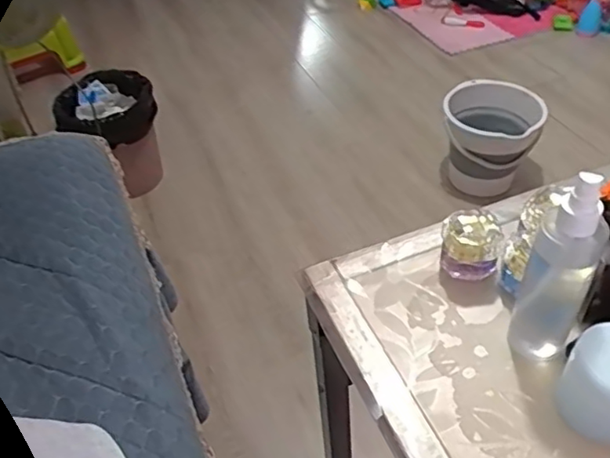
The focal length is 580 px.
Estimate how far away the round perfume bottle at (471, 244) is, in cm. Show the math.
Opposite edges: (472, 208), (472, 281)
True size ≈ 6.8 cm
Size in the image = 281 − 208 = 73 px
Depth = focal length × true size / size in the image = 580 × 6.8 / 73 = 54.0 cm
